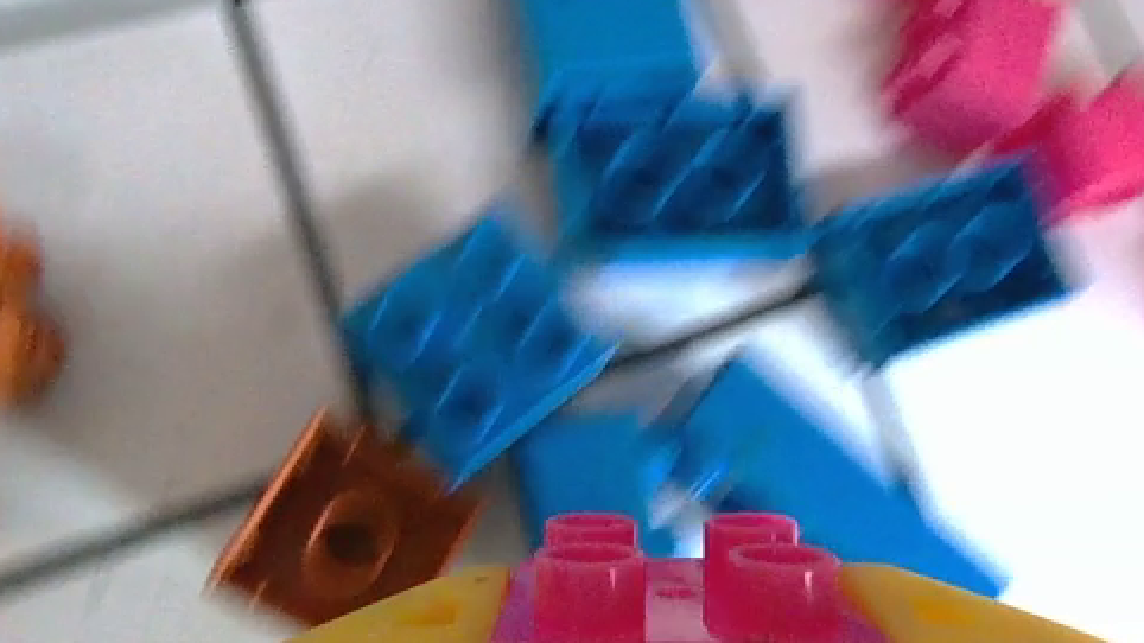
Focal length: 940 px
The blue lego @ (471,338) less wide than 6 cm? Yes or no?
yes
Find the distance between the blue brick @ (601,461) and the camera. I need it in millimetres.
153 mm
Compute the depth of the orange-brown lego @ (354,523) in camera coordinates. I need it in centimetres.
15.3 cm
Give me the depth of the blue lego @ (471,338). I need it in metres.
0.144 m
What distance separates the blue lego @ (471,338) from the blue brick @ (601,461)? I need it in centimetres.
3.0 cm
